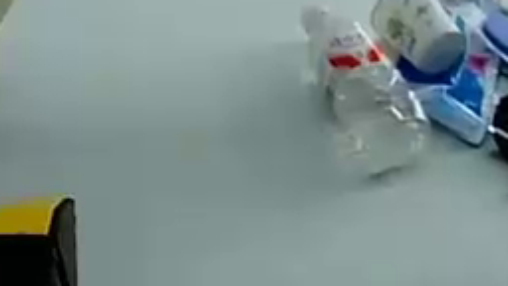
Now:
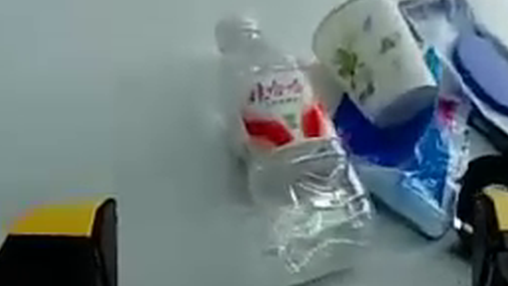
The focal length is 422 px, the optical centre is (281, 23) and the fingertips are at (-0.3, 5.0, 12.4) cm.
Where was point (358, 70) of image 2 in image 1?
[404, 30]
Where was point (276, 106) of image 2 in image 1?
[349, 47]
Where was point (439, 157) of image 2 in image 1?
[475, 92]
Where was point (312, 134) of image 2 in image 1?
[374, 61]
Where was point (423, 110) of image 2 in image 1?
[457, 57]
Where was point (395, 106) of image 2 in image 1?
[433, 52]
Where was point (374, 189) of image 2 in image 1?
[428, 111]
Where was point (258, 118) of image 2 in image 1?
[338, 54]
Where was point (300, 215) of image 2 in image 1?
[375, 128]
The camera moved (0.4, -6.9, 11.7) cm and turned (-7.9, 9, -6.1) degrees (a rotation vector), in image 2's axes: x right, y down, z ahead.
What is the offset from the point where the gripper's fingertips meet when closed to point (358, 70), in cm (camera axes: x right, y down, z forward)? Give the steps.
In image 1: (404, 30)
Lens distortion: small
Corrected for the turn = (404, 30) rotated by (7.9, -9, 6.1) degrees = (337, -18)
Disparity in y = -18 − 70 = -88 px
Pixels from centre = -18 − 23 = -41 px
Depth = (focal length × move down − pixels from centre × move ahead) ÷ disparity = (422 × (-6.9) − (-41) × 11.7) ÷ (-88) = (-2911.8 − (-479.7)) ÷ (-88) = -2432.1 ÷ (-88) = 27.6 cm
Right of the camera = (x − centre x) × depth ÷ focal length = (358 − 281) × 27.6 ÷ 422 = 5.0 cm
Down from the camera = (y − centre y) × depth ÷ focal length = (70 − 23) × 27.6 ÷ 422 = 3.1 cm
Offset = (right, down, depth) − fingertips = (5.0, 3.1, 27.6) − (-0.3, 5.0, 12.4) = (5.3, -1.9, 15.2) cm
Between the fingers? no
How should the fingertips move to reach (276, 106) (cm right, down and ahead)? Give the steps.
In image 1: (349, 47)
Lens distortion: small
Corrected for the turn = (349, 47) rotated by (7.9, -9, 6.1) degrees = (282, -8)
Disparity in y = -8 − 106 = -114 px
Pixels from centre = -8 − 23 = -31 px
Depth = (focal length × move down − pixels from centre × move ahead) ÷ disparity = (422 × (-6.9) − (-31) × 11.7) ÷ (-114) = (-2911.8 − (-362.7)) ÷ (-114) = -2549.1 ÷ (-114) = 22.4 cm
Right of the camera = (x − centre x) × depth ÷ focal length = (276 − 281) × 22.4 ÷ 422 = -0.3 cm
Down from the camera = (y − centre y) × depth ÷ focal length = (106 − 23) × 22.4 ÷ 422 = 4.4 cm
Offset = (right, down, depth) − fingertips = (-0.3, 4.4, 22.4) − (-0.3, 5.0, 12.4) = (0.0, -0.6, 10.0) cm
Between the fingers? no
